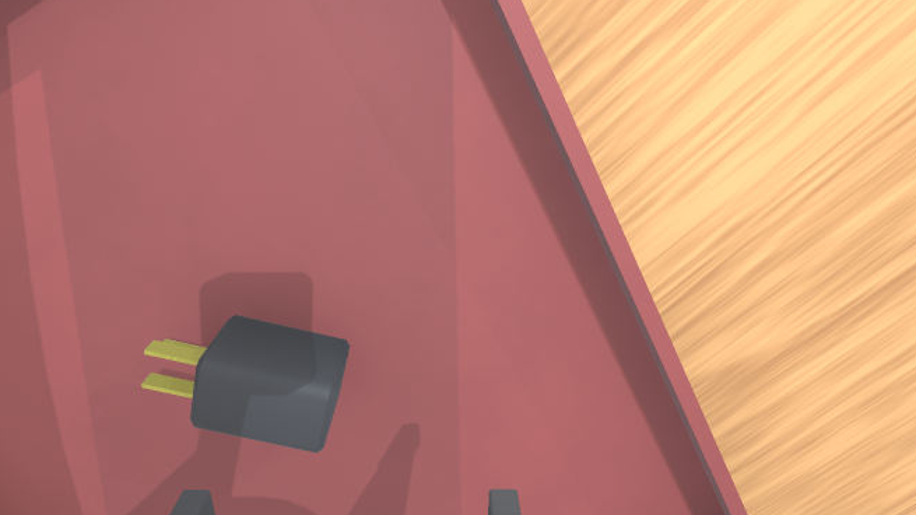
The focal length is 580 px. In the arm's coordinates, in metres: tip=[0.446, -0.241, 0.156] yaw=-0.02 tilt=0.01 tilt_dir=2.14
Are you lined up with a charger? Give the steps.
Charger: at (259, 381)
Going straight down, the gripper lands at: (386, 328)
Error right in the picture ≈ -0.035 m
Error up in the picture ≈ 0.000 m
Picture right, in the arm's axes = (cos(yaw), sin(yaw)) = (cos(-0.02), sin(-0.02)) = (1.000, -0.020)
Picture up, in the arm's axes = (-sin(yaw), cos(yaw)) = (0.020, 1.000)
Move = error right × picture right + error up × picture up = -0.035 × (1.000, -0.020) + 0.000 × (0.020, 1.000) = (-0.035, 0.001) m
Target = tip + move = (0.446, -0.241) + (-0.035, 0.001) = (0.411, -0.240) m
Distance to move = √((-0.035)² + 0.001²) = 0.035 m
Lined up (within 0.02 m)? 0.035 ≥ 0.02, so no
